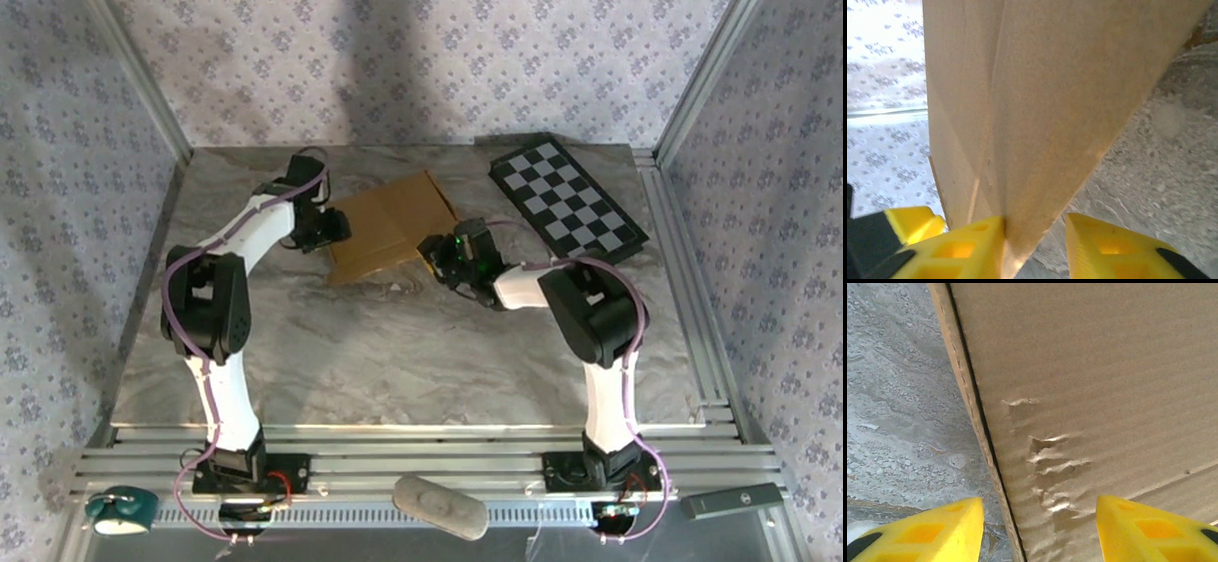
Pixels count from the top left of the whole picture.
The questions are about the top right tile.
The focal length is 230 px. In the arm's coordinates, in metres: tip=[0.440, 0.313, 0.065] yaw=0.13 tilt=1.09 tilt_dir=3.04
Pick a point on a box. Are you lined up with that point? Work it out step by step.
Box: at (1050, 104)
Going straight down, the gripper lands at: (1044, 222)
Gap right in the image: about -0.002 m
Gap up in the image: about 0.049 m
Image right, in the arm's axes = (cos(yaw), sin(yaw)) = (cos(0.13), sin(0.13)) = (0.992, 0.130)
Image up, in the arm's axes = (-sin(yaw), cos(yaw)) = (-0.130, 0.992)
Move = gap right * image right + gap up * image up = -0.002 * (0.992, 0.130) + 0.049 * (-0.130, 0.992) = (-0.008, 0.048) m
Target = tip + move = (0.440, 0.313) + (-0.008, 0.048) = (0.432, 0.361) m
Length of the move = sqrt((-0.008)^2 + 0.048^2) = 0.049 m
Lined up (within 0.02 m)? 0.049 >= 0.02, so no
